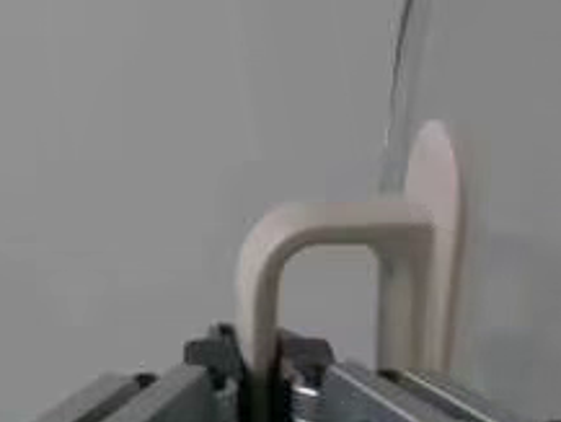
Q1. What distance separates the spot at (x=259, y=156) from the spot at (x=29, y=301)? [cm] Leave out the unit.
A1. 23.7

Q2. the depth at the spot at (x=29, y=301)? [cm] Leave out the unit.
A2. 72.3

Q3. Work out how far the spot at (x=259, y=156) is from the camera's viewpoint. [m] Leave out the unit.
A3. 0.675

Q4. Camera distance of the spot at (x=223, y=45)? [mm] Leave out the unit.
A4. 637

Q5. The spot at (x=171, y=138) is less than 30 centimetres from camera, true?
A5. no

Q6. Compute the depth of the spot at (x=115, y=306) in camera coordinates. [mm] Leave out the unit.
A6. 730

